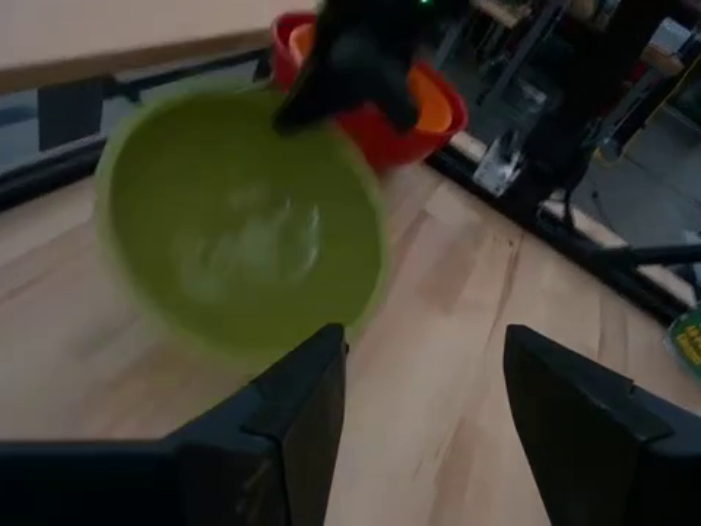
what is distance between pixel x=475, y=297 and pixel x=690, y=272
(in inches) Tell me briefly.
Answer:
Around 22.9 inches, point to point.
Estimate depth: pixel x=475, y=297. (in inches) Answer in a sentence.
Answer:
I'd estimate 20.8 inches.
Identify the one closer to the camera: pixel x=523, y=357 or pixel x=690, y=272. Answer in a sentence.
Answer:
Pixel x=523, y=357 is in front.
Depth to pixel x=544, y=306, please. (in inches) Tell me briefly.
Answer:
Looks like 22.5 inches.
